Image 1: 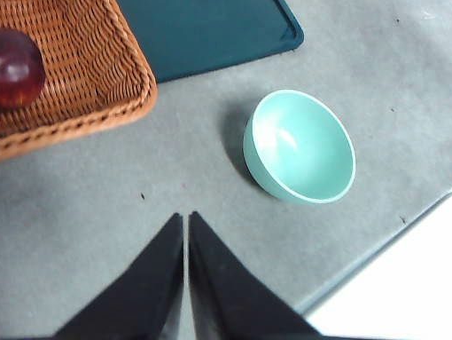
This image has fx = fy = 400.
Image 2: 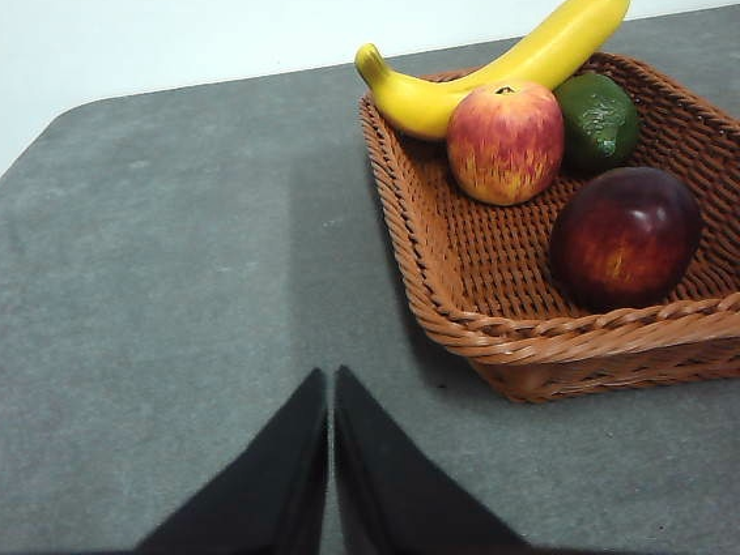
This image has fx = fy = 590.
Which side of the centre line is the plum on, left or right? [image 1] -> left
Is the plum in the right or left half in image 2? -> right
